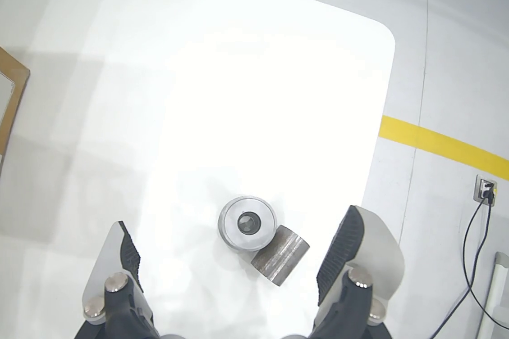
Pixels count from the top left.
Q: Would you mind estimating how wide the short silver metal cylinder at 246,229 is?
A: 2.0 inches
B: 1.1 inches
C: 0.6 inches
D: 0.4 inches
A: A
Q: I'm wondering how far the white bench at 232,74 is from the darker grey metal cylinder at 280,255.
A: 8.4 inches
B: 14.3 inches
C: 4.9 inches
A: A
Q: From the camera's point of view, is the white bench at 232,74 or the darker grey metal cylinder at 280,255 farther away?
A: the darker grey metal cylinder
B: the white bench
A: B
